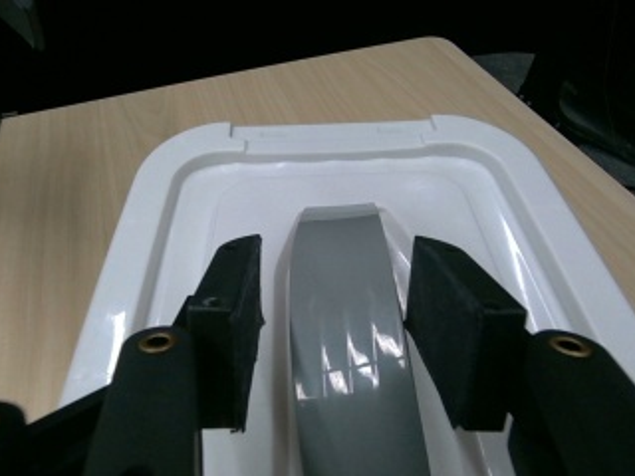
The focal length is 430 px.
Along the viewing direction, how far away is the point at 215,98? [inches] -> Roughly 17.4 inches.
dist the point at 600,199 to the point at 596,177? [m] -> It's about 0.028 metres.
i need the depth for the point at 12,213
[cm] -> It's 33.4 centimetres away.
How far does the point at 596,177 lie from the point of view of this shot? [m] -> Around 0.379 metres.
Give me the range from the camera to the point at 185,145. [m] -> Maybe 0.186 metres.
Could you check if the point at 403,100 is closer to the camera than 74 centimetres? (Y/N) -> Y
